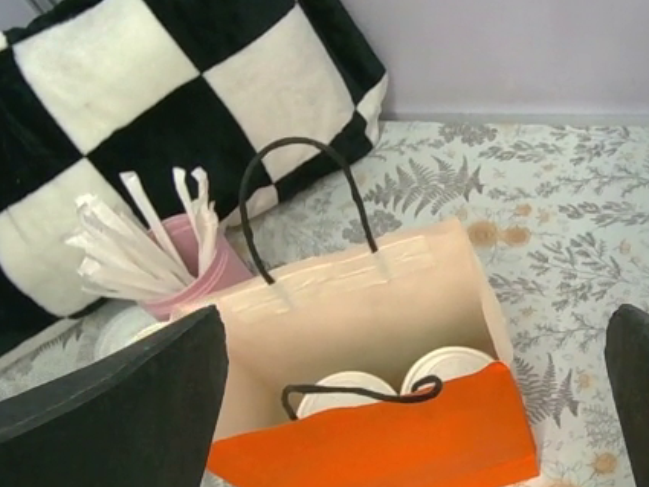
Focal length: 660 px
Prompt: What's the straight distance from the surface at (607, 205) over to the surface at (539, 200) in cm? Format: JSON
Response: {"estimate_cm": 7.7}

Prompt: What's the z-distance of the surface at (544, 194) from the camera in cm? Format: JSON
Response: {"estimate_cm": 76.0}

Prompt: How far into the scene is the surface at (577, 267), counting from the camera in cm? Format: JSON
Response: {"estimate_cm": 68.8}

